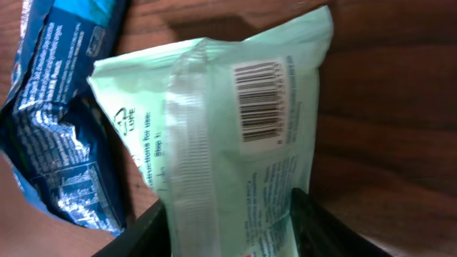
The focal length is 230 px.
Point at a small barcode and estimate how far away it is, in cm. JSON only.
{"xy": [259, 75], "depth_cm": 6.9}
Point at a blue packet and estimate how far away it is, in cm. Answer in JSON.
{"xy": [53, 138], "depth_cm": 11.7}
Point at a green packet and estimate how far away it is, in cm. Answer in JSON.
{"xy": [207, 100], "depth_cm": 6.8}
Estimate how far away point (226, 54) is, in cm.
7.2
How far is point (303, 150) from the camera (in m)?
0.084
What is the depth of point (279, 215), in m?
0.082
